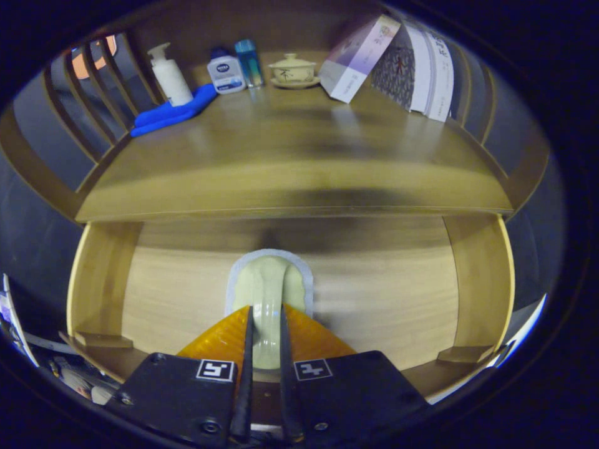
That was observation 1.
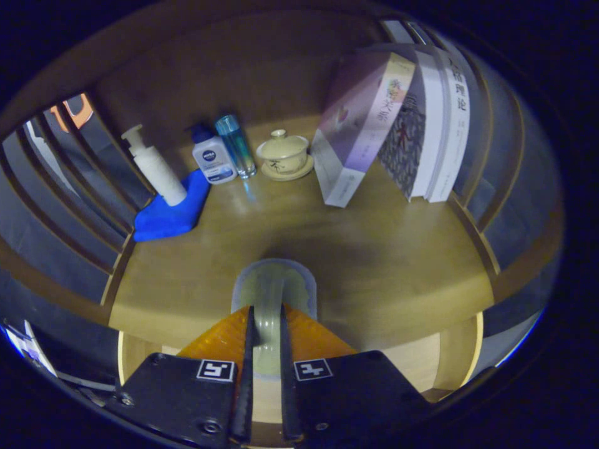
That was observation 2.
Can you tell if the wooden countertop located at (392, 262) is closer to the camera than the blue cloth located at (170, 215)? yes
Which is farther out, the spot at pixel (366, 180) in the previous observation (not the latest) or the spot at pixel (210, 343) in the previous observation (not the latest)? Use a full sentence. Between the spot at pixel (210, 343) in the previous observation (not the latest) and the spot at pixel (366, 180) in the previous observation (not the latest), the one that lies farther from the camera is the spot at pixel (366, 180) in the previous observation (not the latest).
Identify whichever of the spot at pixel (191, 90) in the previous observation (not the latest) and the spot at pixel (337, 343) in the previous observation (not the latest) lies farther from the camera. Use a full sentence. When the spot at pixel (191, 90) in the previous observation (not the latest) and the spot at pixel (337, 343) in the previous observation (not the latest) are compared by camera distance, the farther is the spot at pixel (191, 90) in the previous observation (not the latest).
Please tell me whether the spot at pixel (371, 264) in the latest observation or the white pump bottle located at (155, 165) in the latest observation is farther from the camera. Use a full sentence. Measured from the camera, the farther of the spot at pixel (371, 264) in the latest observation and the white pump bottle located at (155, 165) in the latest observation is the white pump bottle located at (155, 165) in the latest observation.
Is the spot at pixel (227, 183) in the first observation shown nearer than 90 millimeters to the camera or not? no
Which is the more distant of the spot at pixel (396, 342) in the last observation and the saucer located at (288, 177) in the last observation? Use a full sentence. Between the spot at pixel (396, 342) in the last observation and the saucer located at (288, 177) in the last observation, the greater distance from the camera belongs to the saucer located at (288, 177) in the last observation.
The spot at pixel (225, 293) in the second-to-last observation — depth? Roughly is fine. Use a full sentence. The spot at pixel (225, 293) in the second-to-last observation has a depth from the camera of 214 millimeters.
